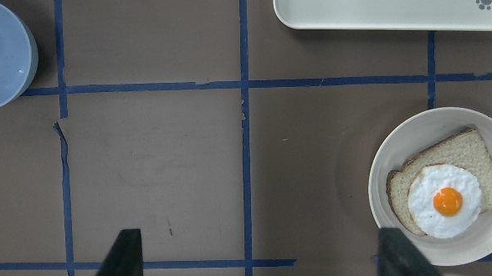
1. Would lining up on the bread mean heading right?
yep
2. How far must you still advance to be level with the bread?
318 millimeters
